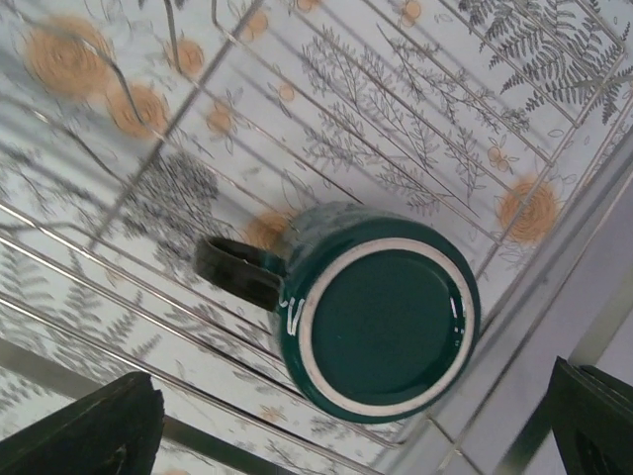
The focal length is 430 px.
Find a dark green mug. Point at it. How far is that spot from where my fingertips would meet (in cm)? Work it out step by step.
Where the fingertips would meet: at (363, 392), depth ≈ 9.5 cm
Dark green mug: at (363, 279), depth ≈ 15.6 cm
Ahead = object depth − fingertip depth = 15.6 − 9.5 = 6.1 cm
Right of the fingertips ≈ 0.1 cm
Down from the fingertips ≈ -2.0 cm
Distance = √(ahead² + right² + down²) = √(6.1² + 0.1² + (-2.0)²) = 6.4 cm
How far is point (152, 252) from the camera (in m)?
0.243
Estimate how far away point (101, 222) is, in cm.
23.4
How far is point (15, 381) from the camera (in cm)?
23.4
